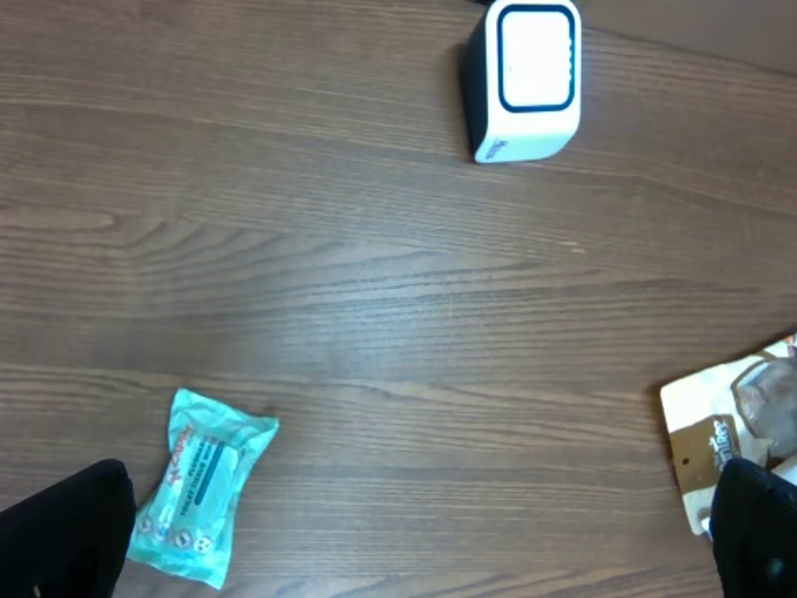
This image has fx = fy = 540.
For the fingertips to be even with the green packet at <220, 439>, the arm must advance 25.1 cm.
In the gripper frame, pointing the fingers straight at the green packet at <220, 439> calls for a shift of 14.6 cm to the left and 20.4 cm down.
